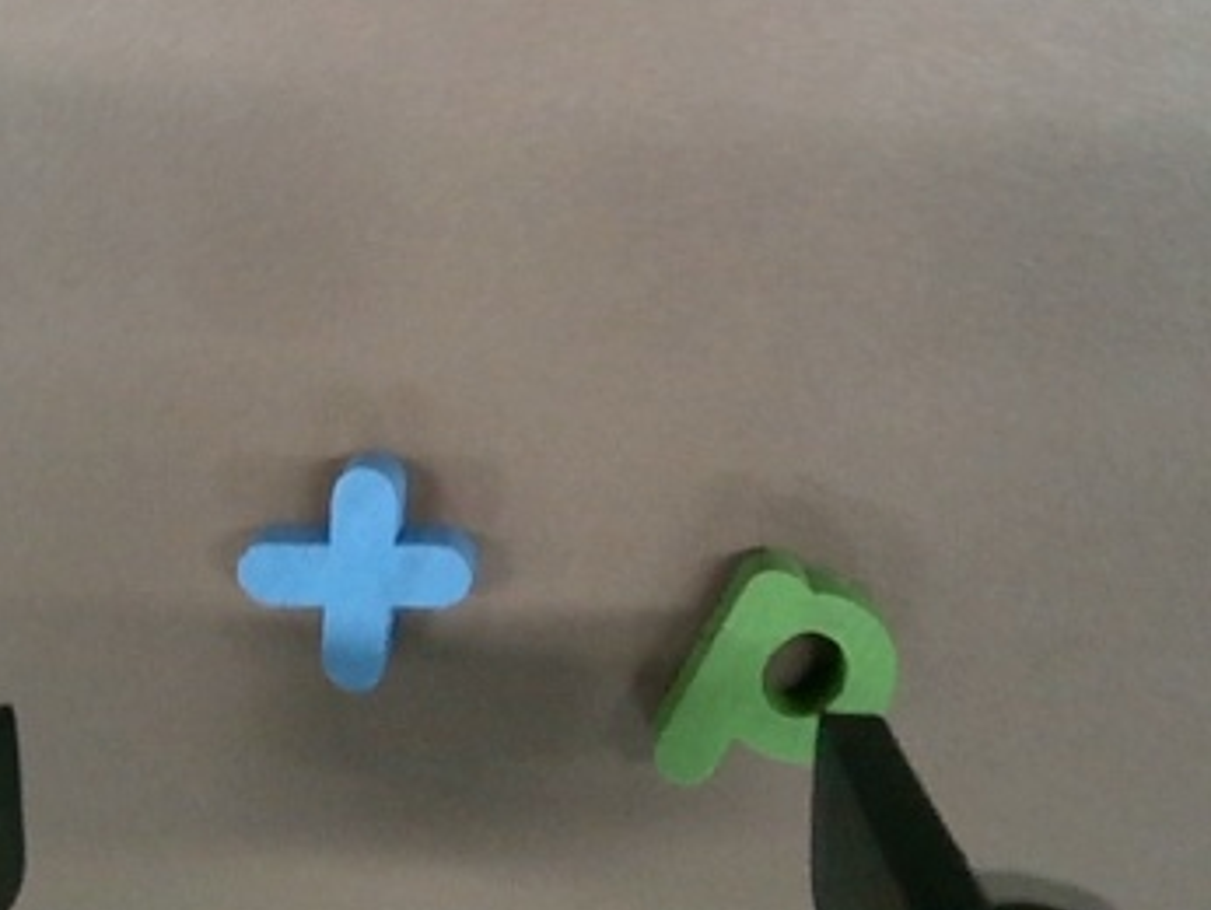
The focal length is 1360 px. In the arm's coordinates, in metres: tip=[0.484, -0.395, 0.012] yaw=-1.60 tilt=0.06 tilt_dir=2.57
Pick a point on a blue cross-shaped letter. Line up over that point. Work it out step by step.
Blue cross-shaped letter: at (362, 568)
Spot straight below the gripper: (430, 711)
Error right in the picture ≈ -0.008 m
Error up in the picture ≈ 0.023 m
Picture right, in the arm's axes = (cos(yaw), sin(yaw)) = (cos(-1.60), sin(-1.60)) = (-0.029, -1.000)
Picture up, in the arm's axes = (-sin(yaw), cos(yaw)) = (1.000, -0.029)
Move = error right * picture right + error up * picture up = -0.008 * (-0.029, -1.000) + 0.023 * (1.000, -0.029) = (0.023, 0.007) m
Goal = tip + move = (0.484, -0.395) + (0.023, 0.007) = (0.507, -0.388) m
Length of the move = sqrt(0.023^2 + 0.007^2) = 0.024 m
Lined up before the move (within 0.02 m)? 0.024 >= 0.02, so no
